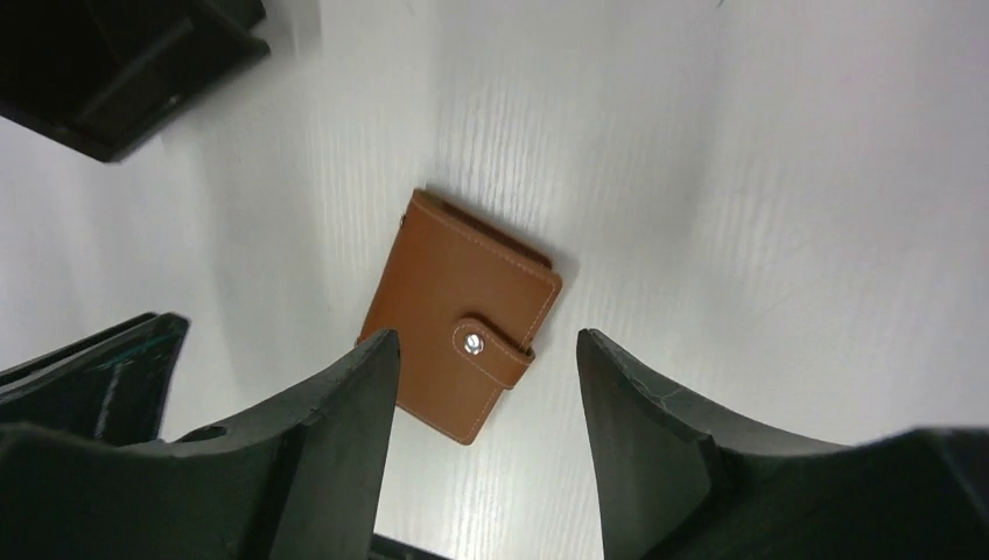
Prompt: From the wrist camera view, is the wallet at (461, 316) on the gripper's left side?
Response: Yes.

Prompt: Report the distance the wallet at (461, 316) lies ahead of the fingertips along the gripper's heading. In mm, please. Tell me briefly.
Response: The wallet at (461, 316): 52 millimetres.

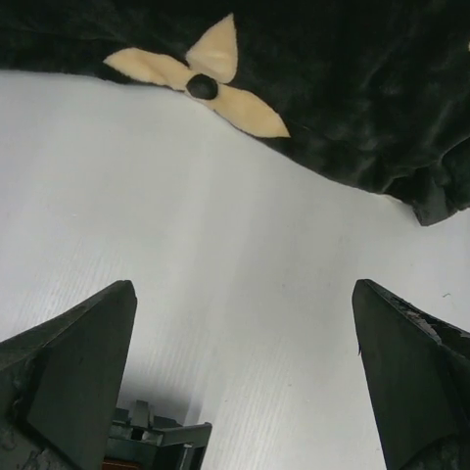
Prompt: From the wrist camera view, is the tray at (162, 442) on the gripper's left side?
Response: Yes.

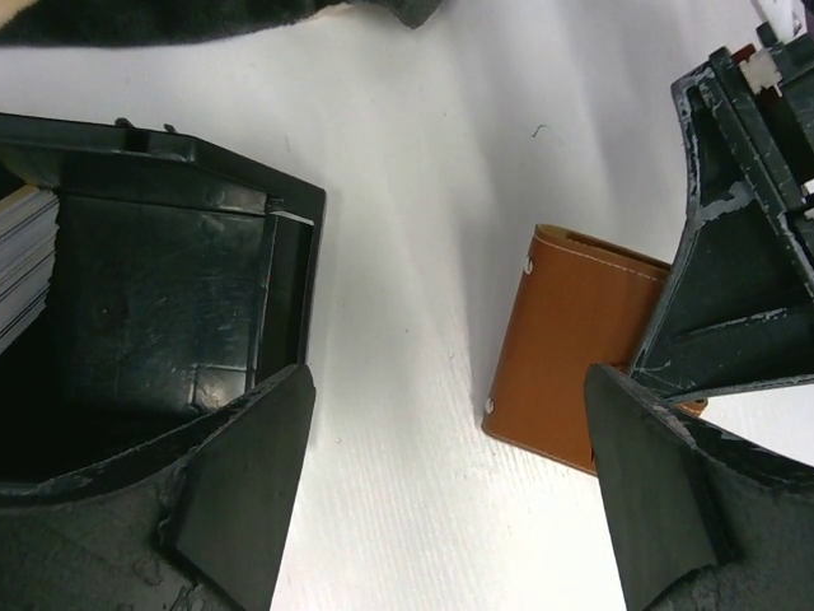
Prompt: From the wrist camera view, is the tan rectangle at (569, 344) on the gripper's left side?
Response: No.

